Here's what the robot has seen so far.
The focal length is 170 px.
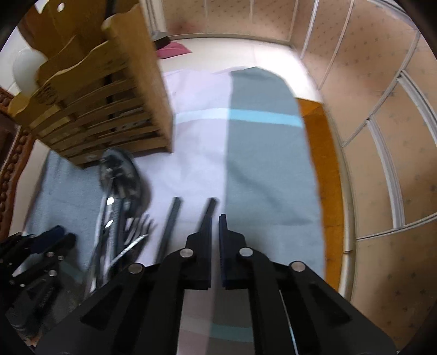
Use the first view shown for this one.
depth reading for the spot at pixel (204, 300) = 4.3 inches.
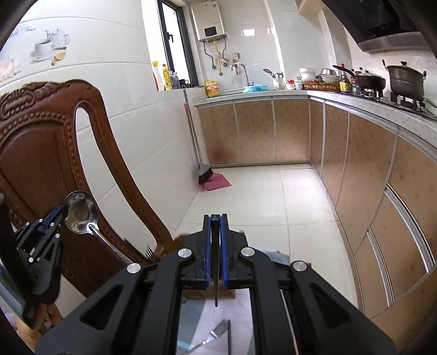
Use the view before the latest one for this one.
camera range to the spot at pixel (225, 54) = 39.4 inches.
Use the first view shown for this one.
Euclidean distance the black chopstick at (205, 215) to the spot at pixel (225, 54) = 50.4 inches.
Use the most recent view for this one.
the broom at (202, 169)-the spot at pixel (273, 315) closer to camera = The spot at pixel (273, 315).
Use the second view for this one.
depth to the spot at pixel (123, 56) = 25.4 inches.
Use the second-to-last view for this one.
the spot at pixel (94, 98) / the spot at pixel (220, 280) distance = 6.5 inches.
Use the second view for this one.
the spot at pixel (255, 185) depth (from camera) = 60.7 inches.
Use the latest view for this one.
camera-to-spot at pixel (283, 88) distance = 59.2 inches.
